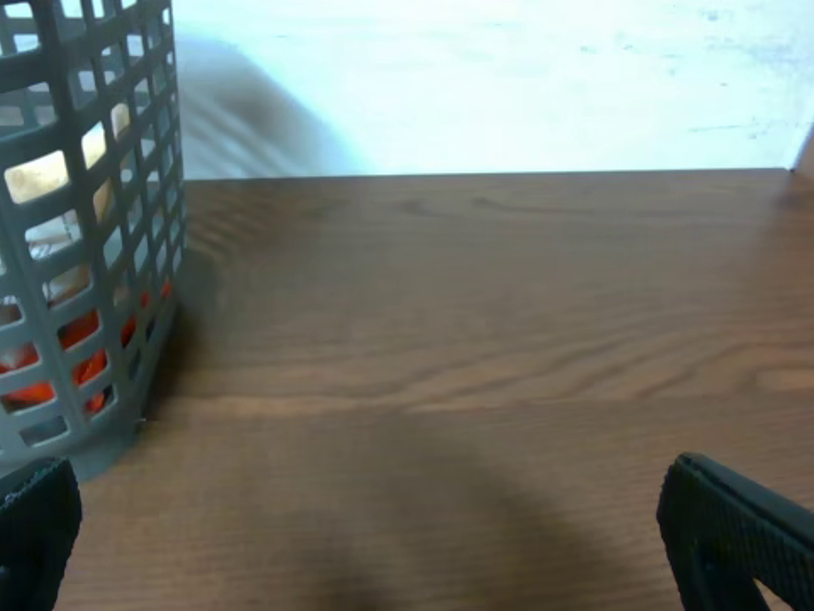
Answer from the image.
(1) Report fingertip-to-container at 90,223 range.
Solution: 17.5 cm.
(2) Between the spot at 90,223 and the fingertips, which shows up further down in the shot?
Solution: The fingertips.
